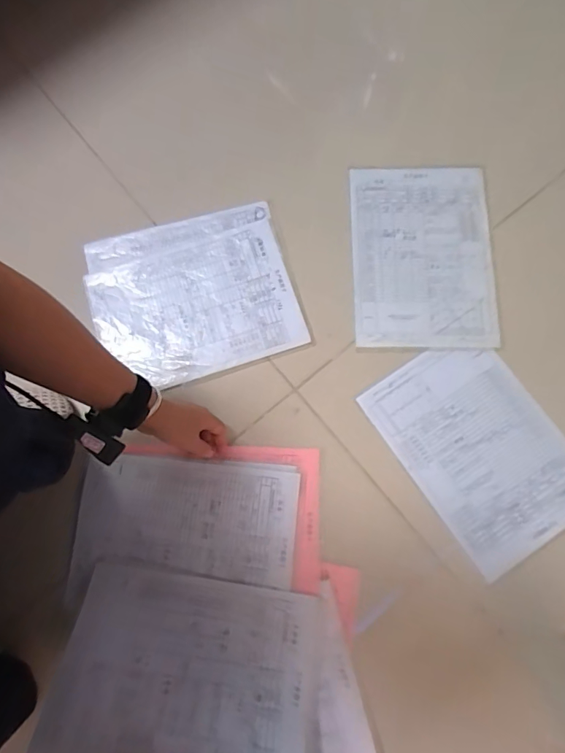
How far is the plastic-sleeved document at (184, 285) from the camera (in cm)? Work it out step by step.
Opposite edges: (93, 326), (286, 266)
Physical size ≈ 30.4 cm
Apparent size = √((286 - 93)² + (326 - 266)²) = 202 px
Focal length ≈ 430 px
Depth = focal length · physical size / apparent size = 430 · 30.4 / 202 = 64.7 cm
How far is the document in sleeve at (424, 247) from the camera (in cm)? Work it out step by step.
Opposite edges: (424, 168), (424, 347)
Physical size ≈ 27.4 cm
Apparent size = 347 - 168 = 179 px
Depth = focal length · physical size / apparent size = 430 · 27.4 / 179 = 65.8 cm
